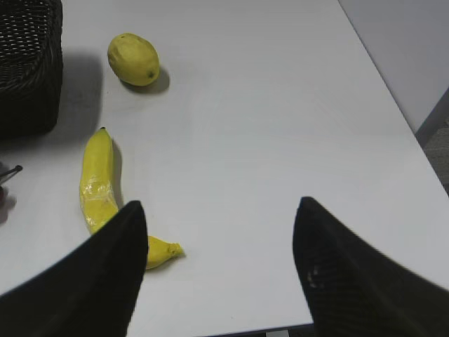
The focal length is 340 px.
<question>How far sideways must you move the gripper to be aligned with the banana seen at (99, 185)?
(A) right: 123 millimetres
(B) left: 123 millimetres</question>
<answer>(B) left: 123 millimetres</answer>
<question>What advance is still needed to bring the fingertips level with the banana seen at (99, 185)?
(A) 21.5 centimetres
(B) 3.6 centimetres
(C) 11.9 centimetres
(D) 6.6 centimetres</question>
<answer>(A) 21.5 centimetres</answer>
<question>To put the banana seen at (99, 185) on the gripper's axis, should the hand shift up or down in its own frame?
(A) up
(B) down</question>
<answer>(B) down</answer>
